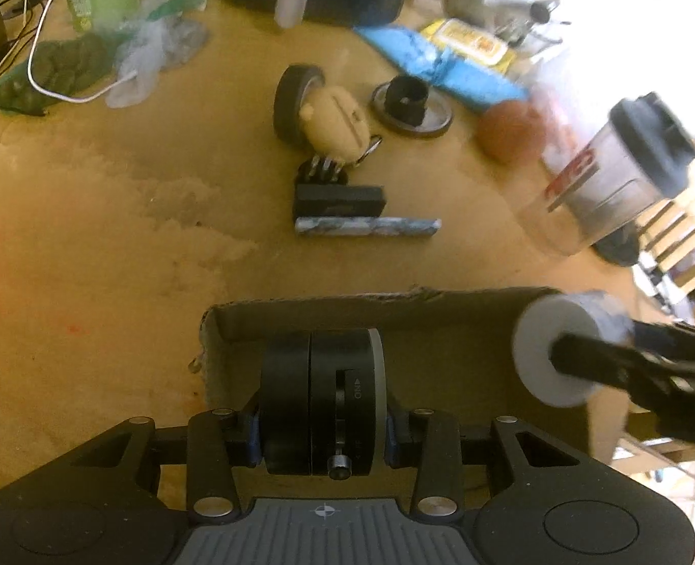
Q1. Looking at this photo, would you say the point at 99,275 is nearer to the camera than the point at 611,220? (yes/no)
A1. yes

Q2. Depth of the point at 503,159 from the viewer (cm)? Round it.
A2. 38 cm

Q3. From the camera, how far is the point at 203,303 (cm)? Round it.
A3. 25 cm

